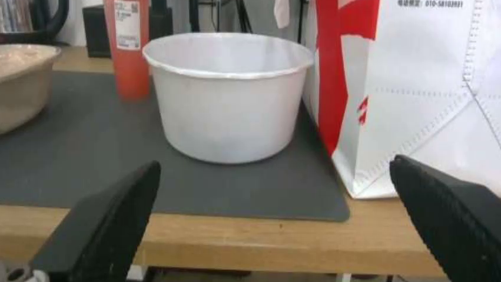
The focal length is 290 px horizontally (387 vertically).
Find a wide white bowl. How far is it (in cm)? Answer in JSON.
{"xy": [229, 88], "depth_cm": 30.5}
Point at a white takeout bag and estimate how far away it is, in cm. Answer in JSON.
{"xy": [420, 25], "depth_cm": 26.3}
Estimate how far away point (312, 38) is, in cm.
37.3
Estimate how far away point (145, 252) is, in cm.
25.5
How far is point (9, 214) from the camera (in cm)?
27.3
